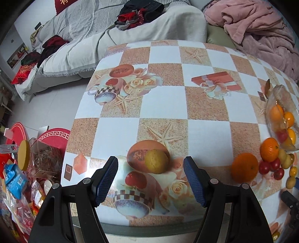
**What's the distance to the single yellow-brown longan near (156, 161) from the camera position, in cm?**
11.4 centimetres

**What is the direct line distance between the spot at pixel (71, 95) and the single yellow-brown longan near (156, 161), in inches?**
51.5 inches

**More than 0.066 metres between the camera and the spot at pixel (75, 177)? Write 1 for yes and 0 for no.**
1

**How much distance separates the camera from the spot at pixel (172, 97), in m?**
0.169 metres

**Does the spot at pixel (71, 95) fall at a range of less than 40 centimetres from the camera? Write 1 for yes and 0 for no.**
0

